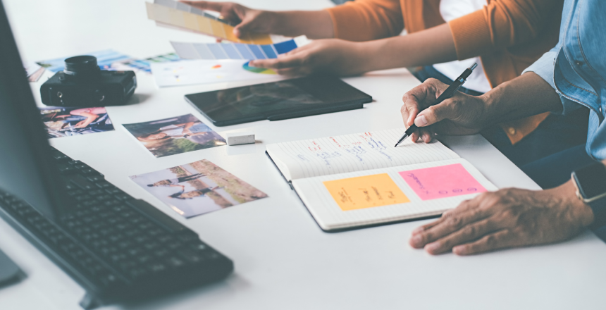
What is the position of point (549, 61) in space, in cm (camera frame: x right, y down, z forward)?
(51, -19, 98)

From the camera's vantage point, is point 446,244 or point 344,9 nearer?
point 446,244

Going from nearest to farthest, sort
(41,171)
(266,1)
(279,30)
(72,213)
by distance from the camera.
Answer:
1. (41,171)
2. (72,213)
3. (279,30)
4. (266,1)

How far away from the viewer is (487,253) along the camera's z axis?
58 centimetres

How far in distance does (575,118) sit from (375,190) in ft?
2.44

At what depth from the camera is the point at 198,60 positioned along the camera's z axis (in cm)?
137

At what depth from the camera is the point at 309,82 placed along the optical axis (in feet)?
3.92

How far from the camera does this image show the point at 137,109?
3.42 feet

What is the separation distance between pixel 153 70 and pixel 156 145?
502mm

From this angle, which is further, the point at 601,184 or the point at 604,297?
the point at 601,184

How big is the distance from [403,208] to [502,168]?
0.24 metres

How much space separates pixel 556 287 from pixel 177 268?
0.41 meters

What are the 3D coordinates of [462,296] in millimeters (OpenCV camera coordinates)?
(172, 152, 508)

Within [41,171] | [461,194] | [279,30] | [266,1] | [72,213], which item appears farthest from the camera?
[266,1]

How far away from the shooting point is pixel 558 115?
112cm

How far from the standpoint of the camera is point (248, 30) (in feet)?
4.62

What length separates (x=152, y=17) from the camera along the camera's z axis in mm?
1178

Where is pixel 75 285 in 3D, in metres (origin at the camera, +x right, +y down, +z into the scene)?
(-0.24, 0.14, 0.51)

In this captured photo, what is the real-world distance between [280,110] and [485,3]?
2.22ft

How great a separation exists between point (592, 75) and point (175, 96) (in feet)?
2.85

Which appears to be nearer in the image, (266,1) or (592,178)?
(592,178)

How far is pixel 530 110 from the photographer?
3.22 ft

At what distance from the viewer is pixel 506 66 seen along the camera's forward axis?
125 cm
